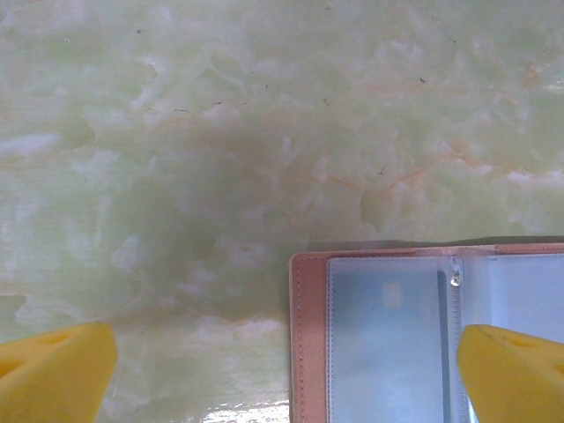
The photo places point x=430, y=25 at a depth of 0.179 meters.
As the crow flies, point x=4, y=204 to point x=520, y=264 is 0.236 meters.
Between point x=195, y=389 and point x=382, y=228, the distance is 0.109 meters.
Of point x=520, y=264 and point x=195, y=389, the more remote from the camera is point x=520, y=264.
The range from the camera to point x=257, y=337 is 0.150 meters.
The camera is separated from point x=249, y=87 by 0.160 meters.
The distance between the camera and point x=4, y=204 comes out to 0.138 meters.
